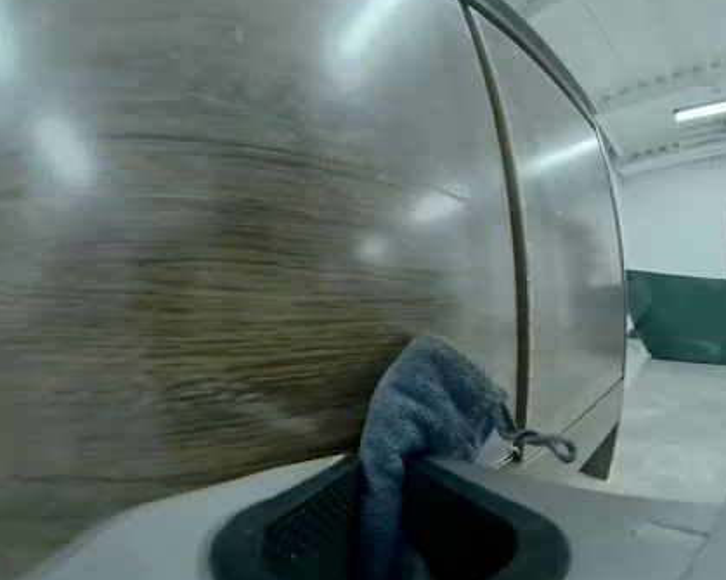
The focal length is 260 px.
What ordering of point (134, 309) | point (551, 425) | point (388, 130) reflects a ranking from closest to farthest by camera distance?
1. point (134, 309)
2. point (388, 130)
3. point (551, 425)

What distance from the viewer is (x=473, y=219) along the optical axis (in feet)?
0.497

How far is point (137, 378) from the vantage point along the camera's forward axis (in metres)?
0.069

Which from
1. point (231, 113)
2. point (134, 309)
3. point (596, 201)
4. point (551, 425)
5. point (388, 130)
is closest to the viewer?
point (134, 309)

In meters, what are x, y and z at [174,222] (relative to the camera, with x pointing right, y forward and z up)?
(-0.064, 0.080, 0.025)

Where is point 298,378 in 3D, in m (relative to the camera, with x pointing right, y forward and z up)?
(-0.025, 0.094, -0.033)

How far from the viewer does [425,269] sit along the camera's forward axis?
0.423 ft

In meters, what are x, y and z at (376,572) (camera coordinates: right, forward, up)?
(0.004, 0.068, -0.111)

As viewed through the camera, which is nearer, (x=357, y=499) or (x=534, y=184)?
(x=357, y=499)

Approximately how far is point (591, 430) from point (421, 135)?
0.369m

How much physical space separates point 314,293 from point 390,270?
0.123ft

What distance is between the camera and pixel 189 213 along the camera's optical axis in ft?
0.270

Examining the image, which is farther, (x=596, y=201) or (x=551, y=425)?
(x=596, y=201)

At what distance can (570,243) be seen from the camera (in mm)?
219

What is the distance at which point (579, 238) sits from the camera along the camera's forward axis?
233mm

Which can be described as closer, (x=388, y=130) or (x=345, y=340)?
(x=345, y=340)

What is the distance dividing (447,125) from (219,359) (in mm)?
177

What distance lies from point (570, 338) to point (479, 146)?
19.0cm

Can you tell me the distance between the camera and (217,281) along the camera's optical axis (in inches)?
3.34

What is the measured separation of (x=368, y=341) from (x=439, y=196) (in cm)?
8.9

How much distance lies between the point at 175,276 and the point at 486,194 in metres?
0.174

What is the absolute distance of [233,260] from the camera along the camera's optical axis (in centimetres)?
8.8

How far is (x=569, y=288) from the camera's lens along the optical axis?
208 mm
